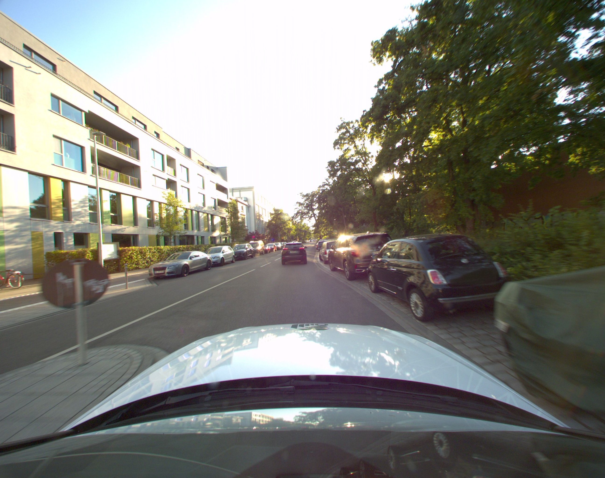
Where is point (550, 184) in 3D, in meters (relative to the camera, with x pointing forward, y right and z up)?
(21.34, 23.01, 4.91)

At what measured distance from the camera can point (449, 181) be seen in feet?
33.1

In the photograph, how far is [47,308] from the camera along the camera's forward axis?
6783 millimetres

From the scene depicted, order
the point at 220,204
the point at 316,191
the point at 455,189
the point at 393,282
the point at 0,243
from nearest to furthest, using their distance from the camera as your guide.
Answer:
1. the point at 393,282
2. the point at 455,189
3. the point at 0,243
4. the point at 316,191
5. the point at 220,204

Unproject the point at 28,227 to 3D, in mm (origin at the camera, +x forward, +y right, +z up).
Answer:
(13998, -17210, 605)

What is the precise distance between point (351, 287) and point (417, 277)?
342cm

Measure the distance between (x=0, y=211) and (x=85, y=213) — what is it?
15.4 feet

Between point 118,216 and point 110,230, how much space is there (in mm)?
1740

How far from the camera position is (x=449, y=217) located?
31.6ft

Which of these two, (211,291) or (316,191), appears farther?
(316,191)

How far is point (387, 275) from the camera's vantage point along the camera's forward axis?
519 centimetres

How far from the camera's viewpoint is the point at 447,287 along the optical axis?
3.67m

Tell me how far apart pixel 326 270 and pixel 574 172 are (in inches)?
950

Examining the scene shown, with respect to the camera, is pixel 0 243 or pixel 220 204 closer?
pixel 0 243

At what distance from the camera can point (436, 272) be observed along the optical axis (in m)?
3.83

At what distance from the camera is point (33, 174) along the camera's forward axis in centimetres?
1460

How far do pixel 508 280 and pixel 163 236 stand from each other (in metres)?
26.4

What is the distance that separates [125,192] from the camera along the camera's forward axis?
21.2 metres

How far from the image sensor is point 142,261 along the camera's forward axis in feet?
57.2

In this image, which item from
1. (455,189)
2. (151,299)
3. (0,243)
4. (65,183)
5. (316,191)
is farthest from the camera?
(316,191)

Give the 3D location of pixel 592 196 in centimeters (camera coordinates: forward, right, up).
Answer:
(1822, 2301, 327)

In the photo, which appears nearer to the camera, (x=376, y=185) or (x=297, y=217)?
(x=376, y=185)

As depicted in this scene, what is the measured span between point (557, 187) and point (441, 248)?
2700 centimetres
